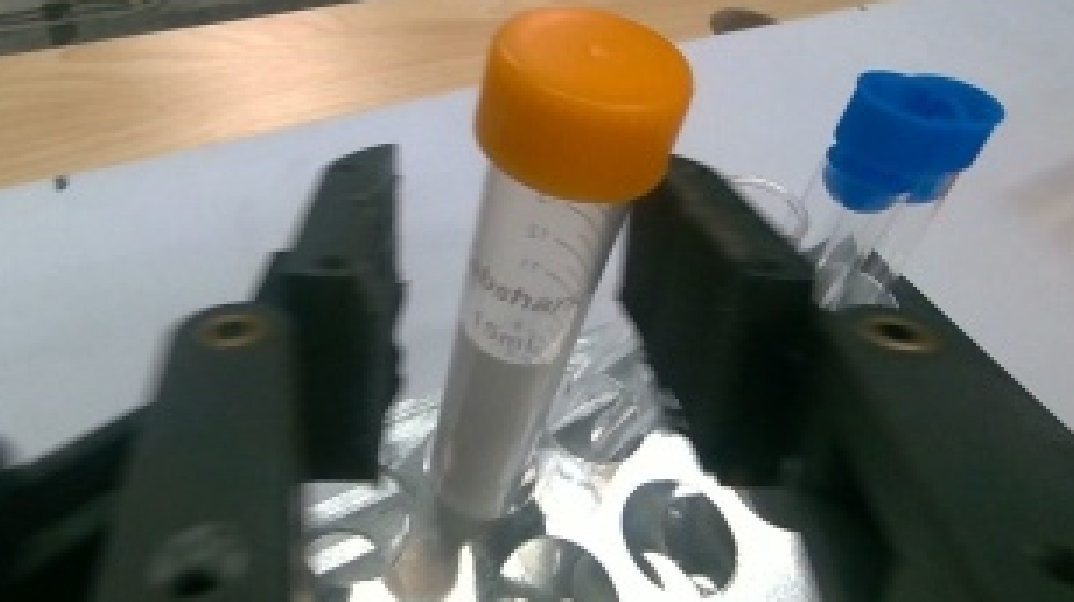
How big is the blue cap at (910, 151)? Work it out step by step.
Physical size ≈ 2.3 cm
Opposite edges: (894, 200), (935, 77)
Size in pixels = √((935 − 894)² + (200 − 77)²) = 130 px
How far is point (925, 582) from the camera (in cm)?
5.3
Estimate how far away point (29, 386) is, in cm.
20.2
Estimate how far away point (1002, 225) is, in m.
0.30
